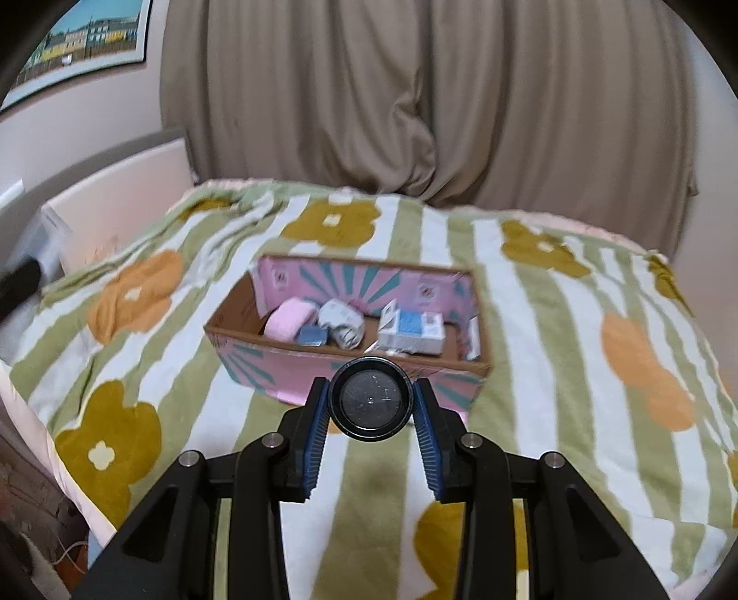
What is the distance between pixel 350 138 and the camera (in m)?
0.764

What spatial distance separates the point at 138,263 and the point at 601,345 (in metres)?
1.011

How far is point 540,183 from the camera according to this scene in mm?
726

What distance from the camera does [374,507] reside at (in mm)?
247

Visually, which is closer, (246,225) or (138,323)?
(138,323)

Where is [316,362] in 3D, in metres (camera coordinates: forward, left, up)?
(0.265, 0.046, -0.038)

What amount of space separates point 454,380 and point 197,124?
1297mm

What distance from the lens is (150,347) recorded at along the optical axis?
0.393 meters

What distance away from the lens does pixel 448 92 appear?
1.987ft

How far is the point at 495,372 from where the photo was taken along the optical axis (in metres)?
0.357

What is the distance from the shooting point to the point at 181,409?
318mm

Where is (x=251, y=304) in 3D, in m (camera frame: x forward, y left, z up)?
(0.381, 0.163, 0.025)

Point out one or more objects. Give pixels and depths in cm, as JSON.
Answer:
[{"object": "pink cardboard box", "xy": [292, 371], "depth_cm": 28.5}, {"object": "round black container", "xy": [370, 398], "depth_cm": 11.1}, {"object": "pink roll", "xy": [290, 323], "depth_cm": 38.5}, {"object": "blanket", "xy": [530, 323], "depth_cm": 41.7}]

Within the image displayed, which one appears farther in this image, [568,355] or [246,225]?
[246,225]

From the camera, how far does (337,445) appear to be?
0.301 meters

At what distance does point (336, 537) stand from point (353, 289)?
315 mm

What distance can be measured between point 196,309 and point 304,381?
12.89 inches

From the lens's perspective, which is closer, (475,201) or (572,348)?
(572,348)
